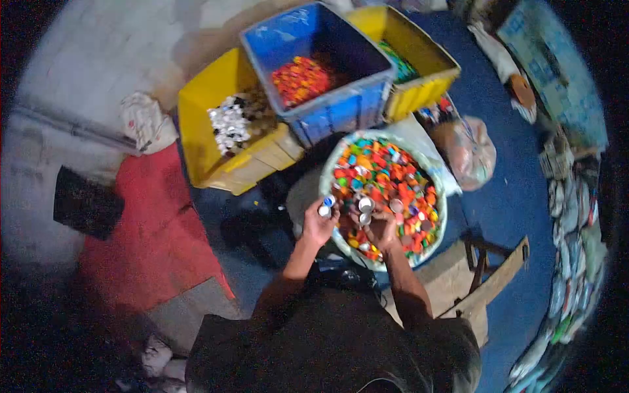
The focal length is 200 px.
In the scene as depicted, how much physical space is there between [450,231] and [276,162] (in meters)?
1.370

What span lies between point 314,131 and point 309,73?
0.471m

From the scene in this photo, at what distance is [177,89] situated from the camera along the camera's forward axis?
1179 mm

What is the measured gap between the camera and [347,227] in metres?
0.622

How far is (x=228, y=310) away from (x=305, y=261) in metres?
1.402

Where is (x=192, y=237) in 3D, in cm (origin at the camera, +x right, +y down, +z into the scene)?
(-102.4, 34.9, 154.7)

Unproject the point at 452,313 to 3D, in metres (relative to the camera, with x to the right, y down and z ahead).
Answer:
(0.703, 0.564, 0.666)

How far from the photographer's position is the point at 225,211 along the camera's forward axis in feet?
4.858

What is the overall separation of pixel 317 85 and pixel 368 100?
398 millimetres

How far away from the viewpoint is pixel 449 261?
1.191 m

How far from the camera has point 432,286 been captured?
1125 millimetres

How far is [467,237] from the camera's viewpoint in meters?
1.204

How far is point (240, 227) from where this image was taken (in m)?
1.474

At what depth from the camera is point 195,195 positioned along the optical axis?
1.557 meters

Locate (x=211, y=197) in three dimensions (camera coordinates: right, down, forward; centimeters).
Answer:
(-78.8, -0.1, 150.8)

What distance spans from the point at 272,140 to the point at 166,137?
1369 millimetres

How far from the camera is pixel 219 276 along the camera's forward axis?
148.1 centimetres
